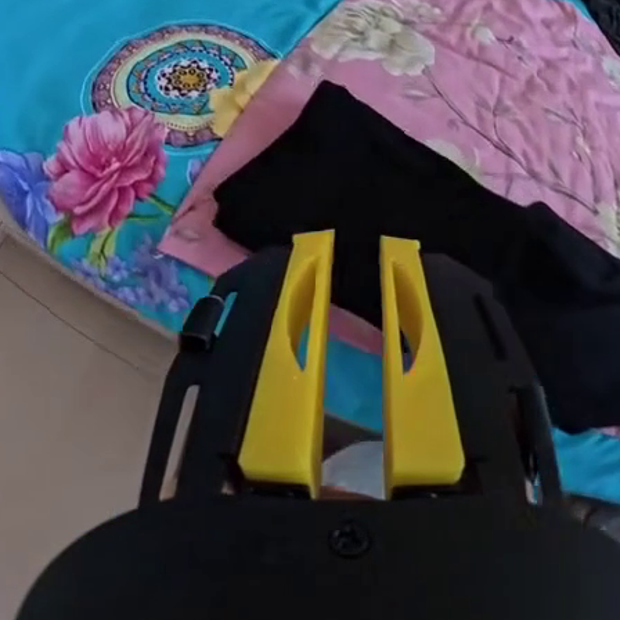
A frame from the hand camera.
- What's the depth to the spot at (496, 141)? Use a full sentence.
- As far as I can tell, the spot at (496, 141) is 40.4 cm from the camera.
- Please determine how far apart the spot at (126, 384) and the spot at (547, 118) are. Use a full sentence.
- Between the spot at (126, 384) and the spot at (547, 118), the distance is 100.1 cm.
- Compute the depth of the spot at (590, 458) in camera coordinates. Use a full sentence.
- From the viewpoint of this photo, the spot at (590, 458) is 37.5 cm away.
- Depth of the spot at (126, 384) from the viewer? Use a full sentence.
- From the viewpoint of this photo, the spot at (126, 384) is 88.8 cm away.
